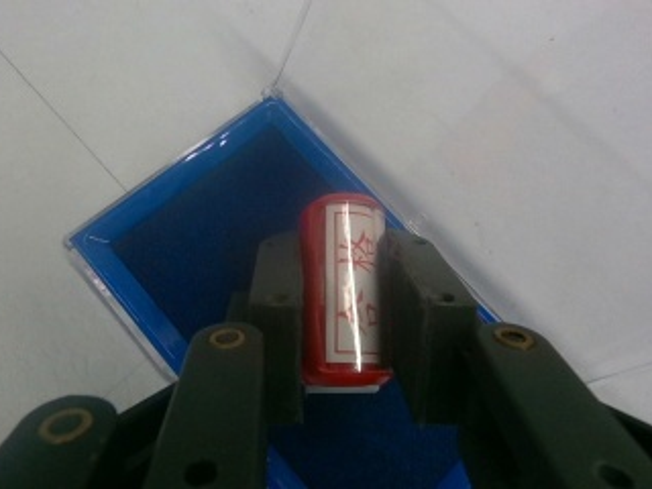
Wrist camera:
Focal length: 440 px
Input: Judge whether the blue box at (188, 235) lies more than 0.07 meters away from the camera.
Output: yes
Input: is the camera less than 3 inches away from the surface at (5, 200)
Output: no
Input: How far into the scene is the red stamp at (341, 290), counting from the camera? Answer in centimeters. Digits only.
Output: 8.9
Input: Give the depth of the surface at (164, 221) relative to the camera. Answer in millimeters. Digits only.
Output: 135
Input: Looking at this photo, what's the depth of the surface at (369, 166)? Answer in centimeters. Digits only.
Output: 16.9
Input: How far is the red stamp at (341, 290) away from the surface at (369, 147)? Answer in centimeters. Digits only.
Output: 9.5
